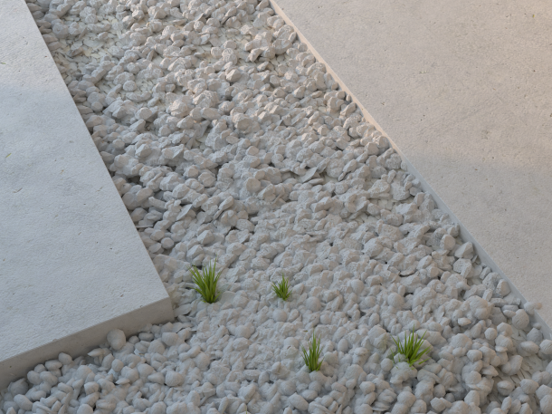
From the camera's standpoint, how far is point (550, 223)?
2228 mm

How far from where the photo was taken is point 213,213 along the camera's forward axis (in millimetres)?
2294

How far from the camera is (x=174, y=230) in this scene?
2268 mm

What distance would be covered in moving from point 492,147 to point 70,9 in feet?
5.41

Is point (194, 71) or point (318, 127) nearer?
point (318, 127)

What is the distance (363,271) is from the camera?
2.15 metres

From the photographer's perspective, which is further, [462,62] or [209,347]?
[462,62]

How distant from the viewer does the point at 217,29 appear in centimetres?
296

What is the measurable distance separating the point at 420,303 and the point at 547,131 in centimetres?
77

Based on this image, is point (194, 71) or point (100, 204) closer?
point (100, 204)

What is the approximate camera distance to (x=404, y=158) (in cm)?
243

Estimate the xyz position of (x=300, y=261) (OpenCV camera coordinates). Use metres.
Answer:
(0.07, 0.15, 2.18)

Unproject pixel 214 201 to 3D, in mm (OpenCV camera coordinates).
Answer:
(-178, -15, 2294)

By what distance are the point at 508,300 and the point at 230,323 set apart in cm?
73

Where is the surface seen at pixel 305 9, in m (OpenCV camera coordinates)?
(0.10, -0.71, 2.94)

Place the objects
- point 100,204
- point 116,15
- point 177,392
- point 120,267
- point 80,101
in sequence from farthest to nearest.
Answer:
point 116,15
point 80,101
point 100,204
point 120,267
point 177,392

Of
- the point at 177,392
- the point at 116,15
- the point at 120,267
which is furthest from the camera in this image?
the point at 116,15

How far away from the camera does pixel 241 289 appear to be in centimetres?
212

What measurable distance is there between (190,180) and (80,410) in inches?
30.5

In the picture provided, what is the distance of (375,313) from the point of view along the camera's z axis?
2.05 metres

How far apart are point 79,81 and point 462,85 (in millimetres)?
1288

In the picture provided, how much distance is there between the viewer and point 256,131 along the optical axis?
254 centimetres

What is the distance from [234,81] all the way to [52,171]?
729 millimetres
